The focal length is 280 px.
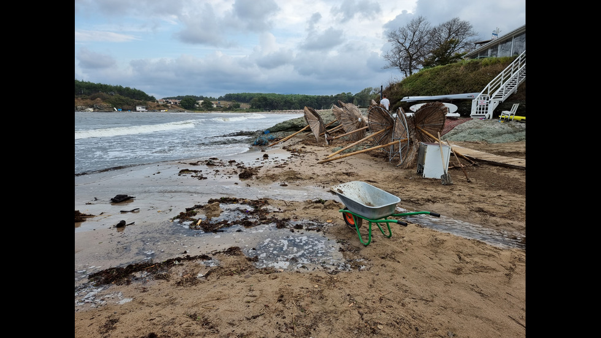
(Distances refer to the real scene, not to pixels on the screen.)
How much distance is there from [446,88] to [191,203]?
2436 centimetres

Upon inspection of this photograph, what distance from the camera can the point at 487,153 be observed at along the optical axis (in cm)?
1138

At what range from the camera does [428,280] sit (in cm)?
352

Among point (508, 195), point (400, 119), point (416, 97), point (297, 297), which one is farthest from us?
point (416, 97)

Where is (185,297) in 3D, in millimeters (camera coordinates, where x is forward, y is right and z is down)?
(3189, -1297, 1445)

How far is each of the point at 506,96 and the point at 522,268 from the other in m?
18.6

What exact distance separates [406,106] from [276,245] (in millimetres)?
24075

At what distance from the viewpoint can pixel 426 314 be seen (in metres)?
2.92

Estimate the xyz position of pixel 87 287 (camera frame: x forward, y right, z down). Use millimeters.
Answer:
(3467, -2612, 1451)

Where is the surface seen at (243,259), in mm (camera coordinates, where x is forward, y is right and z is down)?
(4074, -826, 1307)

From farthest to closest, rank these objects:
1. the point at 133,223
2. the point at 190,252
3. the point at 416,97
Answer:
the point at 416,97 > the point at 133,223 > the point at 190,252

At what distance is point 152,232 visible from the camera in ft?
16.7

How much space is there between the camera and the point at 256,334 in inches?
105

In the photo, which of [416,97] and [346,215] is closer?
[346,215]

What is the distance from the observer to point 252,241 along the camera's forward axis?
4.68 m

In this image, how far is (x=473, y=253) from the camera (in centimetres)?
415

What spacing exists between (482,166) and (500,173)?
35.2 inches

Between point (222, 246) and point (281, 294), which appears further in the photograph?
point (222, 246)

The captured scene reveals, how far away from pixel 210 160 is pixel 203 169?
160 centimetres

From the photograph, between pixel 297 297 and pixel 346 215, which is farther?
pixel 346 215

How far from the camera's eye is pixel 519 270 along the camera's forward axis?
372 centimetres

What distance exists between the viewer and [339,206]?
20.3 ft

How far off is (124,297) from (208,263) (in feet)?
3.41
